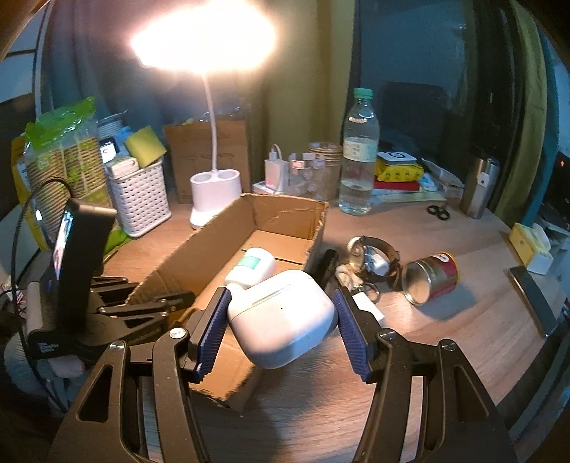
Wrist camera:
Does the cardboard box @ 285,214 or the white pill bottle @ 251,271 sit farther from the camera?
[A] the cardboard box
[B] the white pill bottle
[A]

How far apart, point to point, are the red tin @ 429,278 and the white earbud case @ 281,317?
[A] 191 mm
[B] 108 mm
[A]

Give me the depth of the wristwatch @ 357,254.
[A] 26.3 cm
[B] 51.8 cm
[A]

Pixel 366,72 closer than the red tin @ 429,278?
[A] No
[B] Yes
[A]

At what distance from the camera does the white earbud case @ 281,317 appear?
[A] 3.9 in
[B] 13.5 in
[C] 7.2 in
[A]

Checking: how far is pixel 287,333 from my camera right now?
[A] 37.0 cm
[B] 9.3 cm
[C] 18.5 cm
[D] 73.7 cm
[B]

